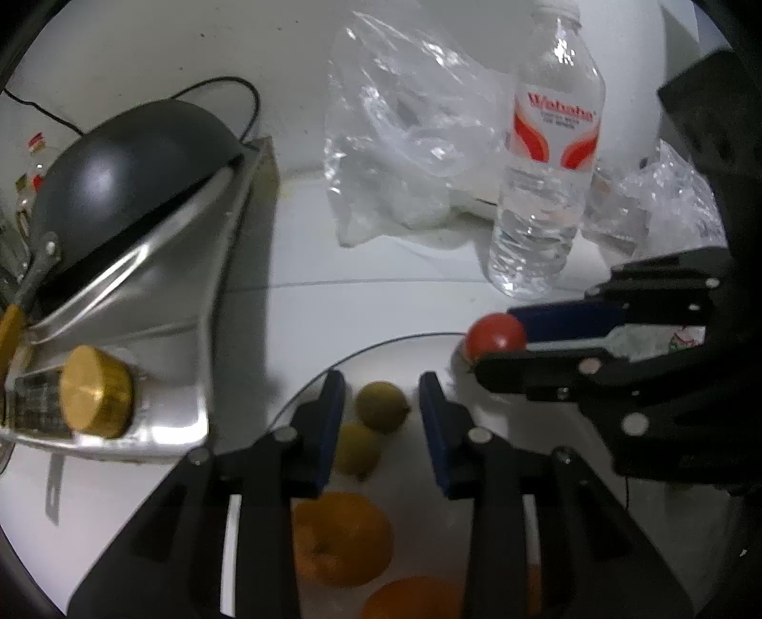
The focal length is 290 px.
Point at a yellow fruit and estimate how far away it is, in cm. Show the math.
Pixel: (382, 407)
Edge pixels: (364, 424), (399, 389)
Size in the image = sqrt((399 - 364)^2 + (424 - 389)^2) = 49 px
True size ≈ 2.3 cm
Depth = focal length * true size / size in the image = 290 * 2.3 / 49 = 13.6 cm
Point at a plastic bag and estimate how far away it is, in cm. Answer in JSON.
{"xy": [416, 114], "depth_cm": 17.3}
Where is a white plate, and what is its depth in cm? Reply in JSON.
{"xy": [432, 527], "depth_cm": 10.5}
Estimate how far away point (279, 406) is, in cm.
16.2
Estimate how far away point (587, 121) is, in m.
0.105
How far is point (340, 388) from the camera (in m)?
0.108
